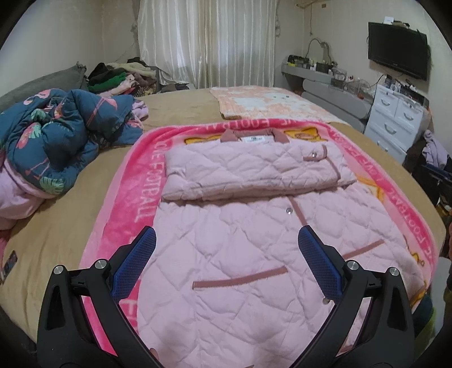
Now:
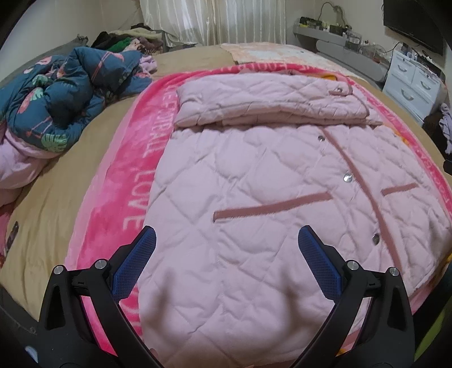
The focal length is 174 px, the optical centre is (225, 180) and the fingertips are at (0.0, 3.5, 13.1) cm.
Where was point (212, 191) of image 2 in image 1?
[192, 265]
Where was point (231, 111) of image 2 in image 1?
[209, 190]
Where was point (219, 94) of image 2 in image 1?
[200, 170]
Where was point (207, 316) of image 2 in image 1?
[188, 352]
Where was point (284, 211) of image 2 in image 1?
[245, 284]
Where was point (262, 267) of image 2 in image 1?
[226, 323]
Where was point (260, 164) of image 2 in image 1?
[231, 243]
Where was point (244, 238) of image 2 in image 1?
[214, 302]
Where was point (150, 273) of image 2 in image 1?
[147, 322]
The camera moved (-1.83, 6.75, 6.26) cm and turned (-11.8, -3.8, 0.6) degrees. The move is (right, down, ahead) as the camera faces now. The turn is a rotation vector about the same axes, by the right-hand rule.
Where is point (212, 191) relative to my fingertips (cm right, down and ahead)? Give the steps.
In image 1: (192, 265)
Lens distortion: too large to triangulate
Depth by eye ≈ 20.9 cm
Right of the camera = (x - centre x) * depth / focal length = (212 - 225) * 20.9 / 174 = -1.6 cm
Down from the camera = (y - centre y) * depth / focal length = (191 - 180) * 20.9 / 174 = 1.3 cm
From the fingertips = (right, down, depth) - fingertips = (-1.6, 1.3, 20.9) - (0.0, 3.5, 13.1) = (-1.6, -2.2, 7.8) cm
Would the fingertips close on that exact spot? no
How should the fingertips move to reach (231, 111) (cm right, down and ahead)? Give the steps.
In image 1: (209, 190)
Lens distortion: too large to triangulate
Depth by eye ≈ 28.4 cm
Right of the camera ≈ 1.0 cm
Down from the camera ≈ -11.9 cm
From the fingertips = (right, down, depth) - fingertips = (1.0, -11.9, 28.4) - (0.0, 3.5, 13.1) = (1.0, -15.4, 15.3) cm
Would the fingertips close on that exact spot? no
